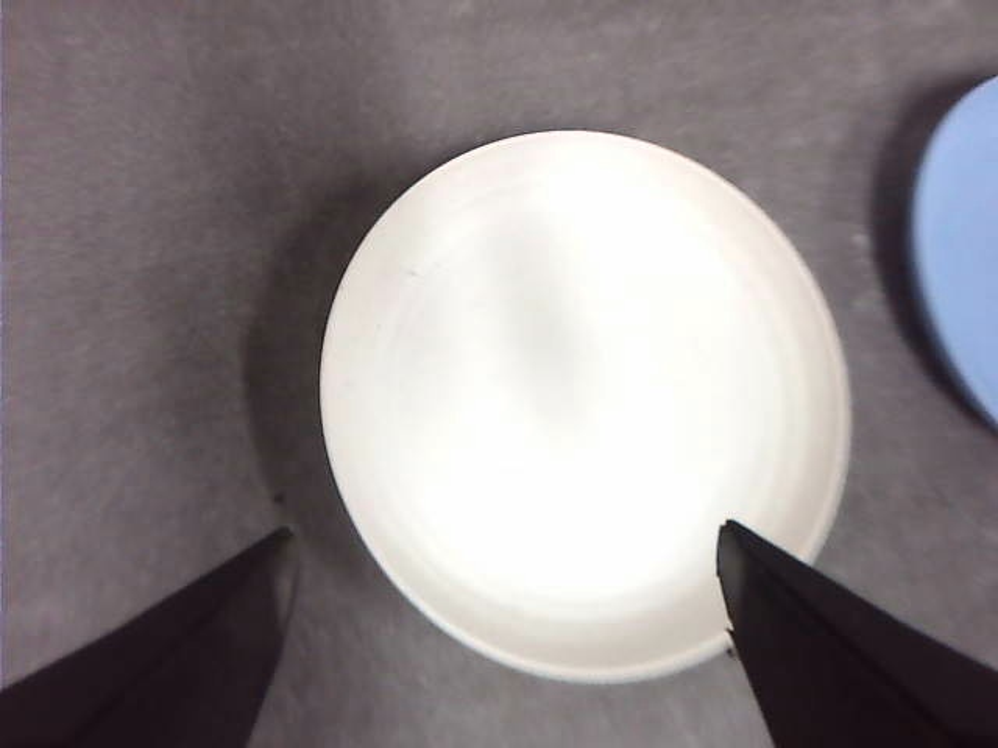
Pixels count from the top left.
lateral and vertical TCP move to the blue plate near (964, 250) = right: 8 inches and up: 0 inches
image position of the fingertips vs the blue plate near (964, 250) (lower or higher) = lower
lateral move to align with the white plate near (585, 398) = right: 1 inch
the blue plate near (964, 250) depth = 13 inches
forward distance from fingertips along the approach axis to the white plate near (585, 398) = 6 inches
